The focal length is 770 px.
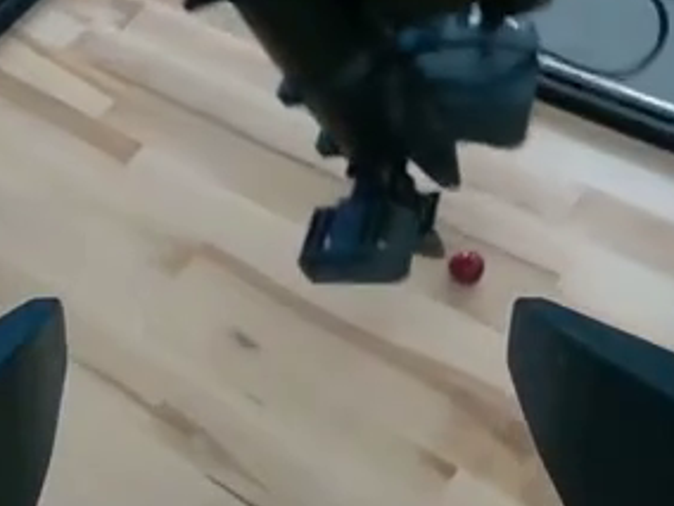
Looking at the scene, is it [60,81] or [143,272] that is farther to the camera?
[60,81]

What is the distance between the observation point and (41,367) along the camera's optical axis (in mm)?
89

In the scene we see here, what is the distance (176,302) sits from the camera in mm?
534

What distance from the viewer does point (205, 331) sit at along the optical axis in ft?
1.714

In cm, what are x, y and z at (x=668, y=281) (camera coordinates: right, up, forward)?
(20.9, -1.7, 52.8)

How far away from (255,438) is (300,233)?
14.8 cm

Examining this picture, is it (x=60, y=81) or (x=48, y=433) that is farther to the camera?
(x=60, y=81)

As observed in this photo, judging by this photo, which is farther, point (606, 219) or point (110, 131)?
point (110, 131)

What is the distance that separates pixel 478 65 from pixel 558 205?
0.222m

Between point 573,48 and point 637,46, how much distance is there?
0.140 meters

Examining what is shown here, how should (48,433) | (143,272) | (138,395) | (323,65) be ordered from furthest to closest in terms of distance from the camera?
(143,272), (138,395), (323,65), (48,433)

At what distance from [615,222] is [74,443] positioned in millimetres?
387

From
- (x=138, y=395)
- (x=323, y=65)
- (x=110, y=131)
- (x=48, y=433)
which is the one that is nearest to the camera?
(x=48, y=433)

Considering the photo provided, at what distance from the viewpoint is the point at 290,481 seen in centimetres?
47.4

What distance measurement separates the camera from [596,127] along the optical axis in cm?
58.9

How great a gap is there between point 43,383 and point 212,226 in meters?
0.476

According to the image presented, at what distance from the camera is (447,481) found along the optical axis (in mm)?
472

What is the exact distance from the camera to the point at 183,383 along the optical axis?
1.658 ft

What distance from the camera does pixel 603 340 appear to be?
9.5 cm

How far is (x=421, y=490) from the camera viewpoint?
470 mm

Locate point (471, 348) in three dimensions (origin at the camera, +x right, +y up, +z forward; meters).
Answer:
(0.082, -0.059, 0.511)

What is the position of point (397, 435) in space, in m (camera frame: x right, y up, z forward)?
(0.034, -0.109, 0.485)

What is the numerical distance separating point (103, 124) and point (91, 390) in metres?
0.228
